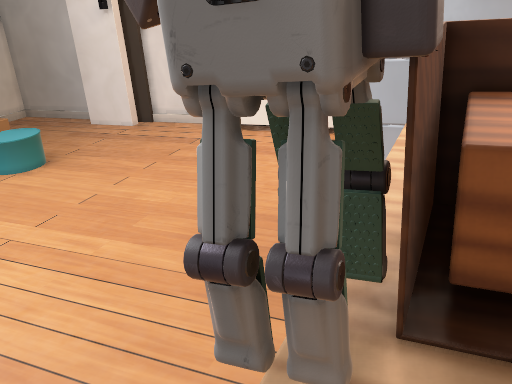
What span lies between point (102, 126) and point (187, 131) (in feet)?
2.948

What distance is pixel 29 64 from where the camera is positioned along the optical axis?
454.7cm

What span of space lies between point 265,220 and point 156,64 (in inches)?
93.57

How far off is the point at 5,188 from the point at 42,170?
0.316m

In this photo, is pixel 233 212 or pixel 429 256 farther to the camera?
pixel 429 256

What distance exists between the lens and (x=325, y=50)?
12.2 cm

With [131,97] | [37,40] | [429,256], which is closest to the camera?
[429,256]

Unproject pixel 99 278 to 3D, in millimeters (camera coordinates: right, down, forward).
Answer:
(-584, 323, 1748)

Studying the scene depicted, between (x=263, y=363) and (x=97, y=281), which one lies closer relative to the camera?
(x=263, y=363)

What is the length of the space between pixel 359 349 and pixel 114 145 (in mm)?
3492

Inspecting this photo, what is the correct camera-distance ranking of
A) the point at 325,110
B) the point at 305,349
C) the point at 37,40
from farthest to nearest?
the point at 37,40 > the point at 305,349 > the point at 325,110

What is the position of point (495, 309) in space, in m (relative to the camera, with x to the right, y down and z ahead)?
(0.117, 0.057, 0.228)

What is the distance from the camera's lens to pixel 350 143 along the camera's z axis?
204 mm

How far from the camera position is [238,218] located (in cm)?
15.4

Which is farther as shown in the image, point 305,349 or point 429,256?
point 429,256

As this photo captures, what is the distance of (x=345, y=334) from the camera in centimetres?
15.7

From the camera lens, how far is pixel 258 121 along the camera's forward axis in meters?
3.551

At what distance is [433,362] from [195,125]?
380.2 centimetres

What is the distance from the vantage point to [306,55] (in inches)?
4.89

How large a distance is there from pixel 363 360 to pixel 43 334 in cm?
148.8

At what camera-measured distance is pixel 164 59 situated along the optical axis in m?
3.907

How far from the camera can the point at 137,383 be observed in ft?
4.068

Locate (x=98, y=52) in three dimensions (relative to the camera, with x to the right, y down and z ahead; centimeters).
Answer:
(-131.5, -116.5, 391.0)
